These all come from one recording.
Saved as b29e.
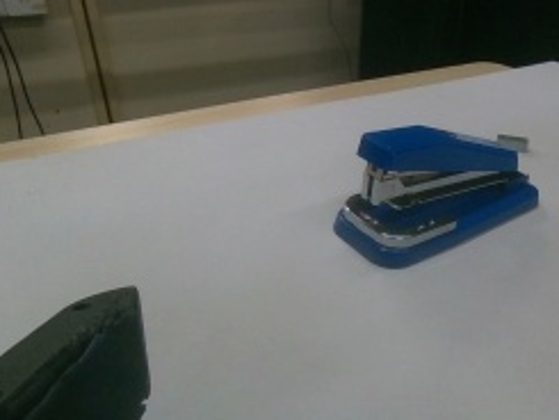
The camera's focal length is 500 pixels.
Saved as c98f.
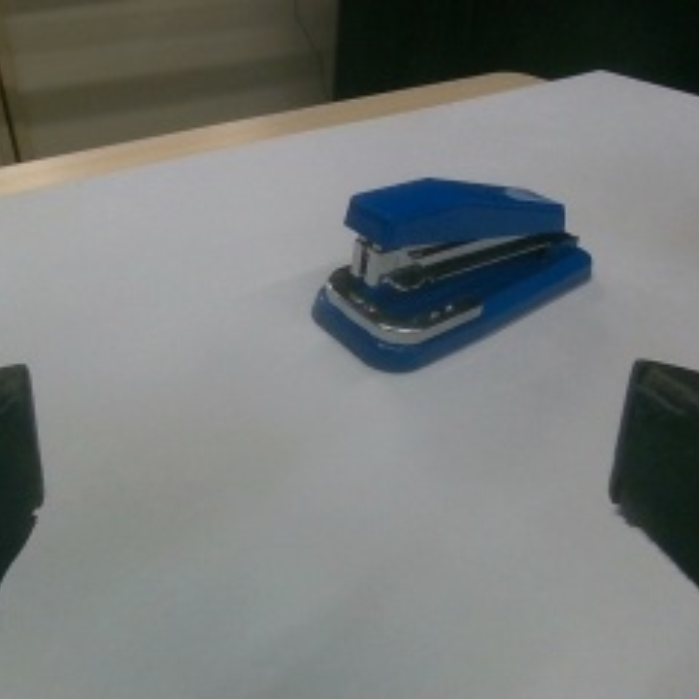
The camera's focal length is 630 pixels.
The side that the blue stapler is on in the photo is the right.
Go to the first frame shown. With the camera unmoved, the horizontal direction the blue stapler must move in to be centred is left.
